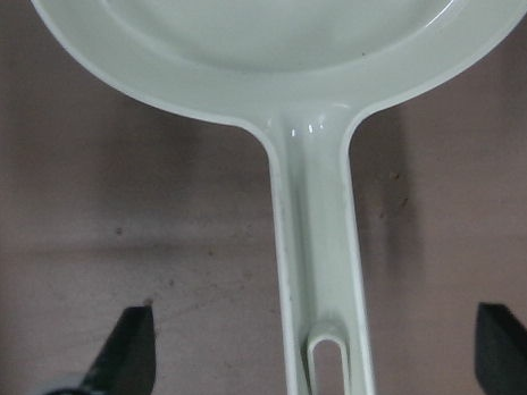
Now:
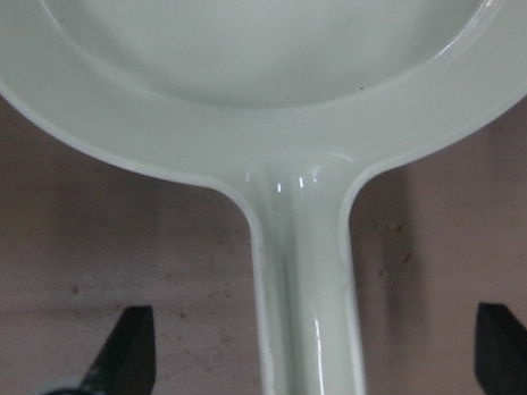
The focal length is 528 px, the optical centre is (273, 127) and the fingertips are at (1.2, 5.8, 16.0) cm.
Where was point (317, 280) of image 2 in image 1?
[324, 205]
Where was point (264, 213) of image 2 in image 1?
[280, 150]
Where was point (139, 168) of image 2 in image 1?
[179, 111]
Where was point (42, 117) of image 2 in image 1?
[100, 72]
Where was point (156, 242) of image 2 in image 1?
[188, 190]
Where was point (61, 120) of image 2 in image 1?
[115, 75]
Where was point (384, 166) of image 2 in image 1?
[376, 108]
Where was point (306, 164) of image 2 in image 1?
[314, 112]
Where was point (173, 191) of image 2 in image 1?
[203, 145]
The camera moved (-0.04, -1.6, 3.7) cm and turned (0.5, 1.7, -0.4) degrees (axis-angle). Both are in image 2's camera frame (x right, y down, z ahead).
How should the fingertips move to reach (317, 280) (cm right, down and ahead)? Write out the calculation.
Match in image 1: (324, 205)
Lens distortion: small
Without the rotation = (324, 205) rotated by (-0.5, -1.7, 0.4) degrees = (308, 210)
Parallax in y = 210 - 280 = -70 px
Pixels from centre = 210 - 127 = 83 px
Depth = (focal length * move down - pixels from centre * move ahead) / parallax = (528 * (-1.6) - 83 * 3.7) / (-70) = (-844.8 - 307.1) / (-70) = -1151.9 / (-70) = 16.5 cm
Right of the camera = (x - centre x) * depth / focal length = (317 - 273) * 16.5 / 528 = 1.4 cm
Down from the camera = (y - centre y) * depth / focal length = (280 - 127) * 16.5 / 528 = 4.8 cm
From the fingertips = (right, down, depth) - fingertips = (1.4, 4.8, 16.5) - (1.2, 5.8, 16.0) = (0.2, -1.0, 0.5) cm
Between the fingers? yes
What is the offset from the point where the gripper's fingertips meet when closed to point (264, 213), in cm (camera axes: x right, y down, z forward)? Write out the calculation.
Match in image 1: (280, 150)
Lens distortion: small
Without the rotation = (280, 150) rotated by (-0.5, -1.7, 0.4) degrees = (264, 155)
Parallax in y = 155 - 213 = -58 px
Pixels from centre = 155 - 127 = 28 px
Depth = (focal length * move down - pixels from centre * move ahead) / parallax = (528 * (-1.6) - 28 * 3.7) / (-58) = (-844.8 - 103.6) / (-58) = -948.4 / (-58) = 16.4 cm
Right of the camera = (x - centre x) * depth / focal length = (264 - 273) * 16.4 / 528 = -0.3 cm
Down from the camera = (y - centre y) * depth / focal length = (213 - 127) * 16.4 / 528 = 2.7 cm
From the fingertips = (right, down, depth) - fingertips = (-0.3, 2.7, 16.4) - (1.2, 5.8, 16.0) = (-1.5, -3.1, 0.4) cm
Between the fingers? no
